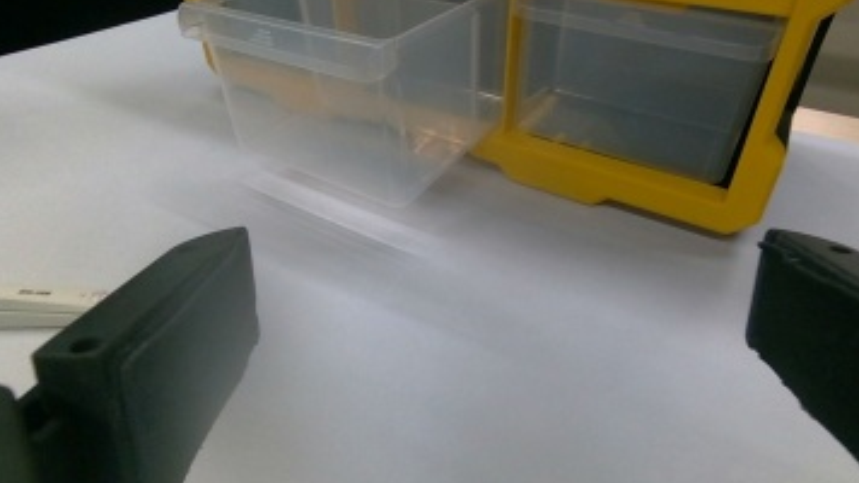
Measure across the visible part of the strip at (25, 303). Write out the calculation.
True size ≈ 1.5 cm
Opposite edges: (25, 288), (25, 327)
Size in the image = 327 − 288 = 39 px
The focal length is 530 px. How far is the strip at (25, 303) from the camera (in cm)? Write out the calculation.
Distance = focal length × true size ÷ size in the image = 530 × 1.5 ÷ 39 = 20.4 cm
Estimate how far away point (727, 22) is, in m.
0.213
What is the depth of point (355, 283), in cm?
23.4
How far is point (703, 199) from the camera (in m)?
0.248
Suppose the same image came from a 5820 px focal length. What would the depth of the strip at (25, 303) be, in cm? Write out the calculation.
Distance = focal length × true size ÷ size in the image = 5820 × 1.5 ÷ 39 = 223.8 cm
